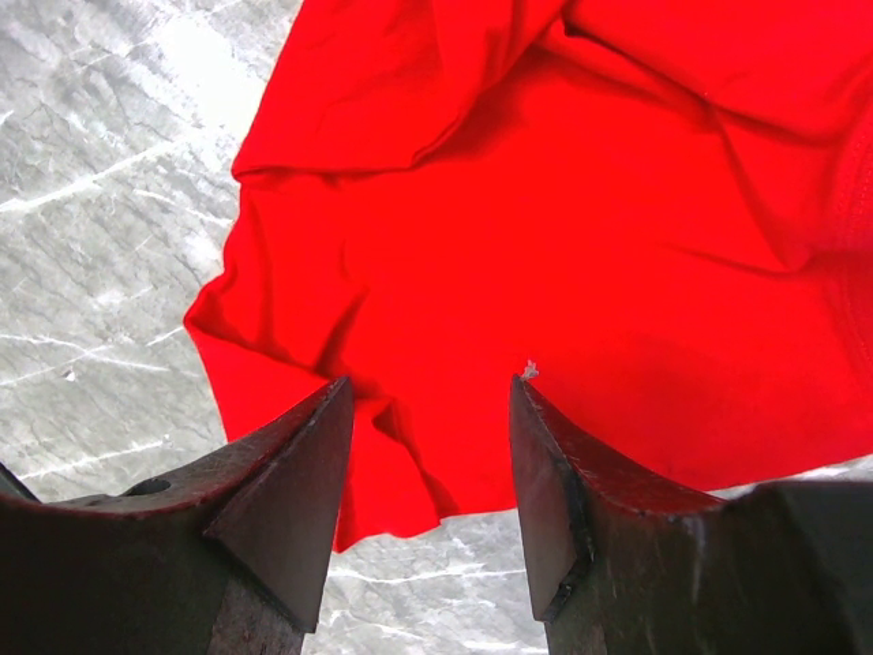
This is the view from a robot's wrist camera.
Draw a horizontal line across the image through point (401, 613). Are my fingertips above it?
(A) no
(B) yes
(B) yes
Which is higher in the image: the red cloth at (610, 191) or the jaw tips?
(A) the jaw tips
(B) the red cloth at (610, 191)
(B) the red cloth at (610, 191)
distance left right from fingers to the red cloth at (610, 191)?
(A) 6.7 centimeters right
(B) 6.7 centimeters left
(A) 6.7 centimeters right
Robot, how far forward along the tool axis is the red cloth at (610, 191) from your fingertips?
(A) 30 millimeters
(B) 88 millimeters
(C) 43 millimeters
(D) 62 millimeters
(B) 88 millimeters
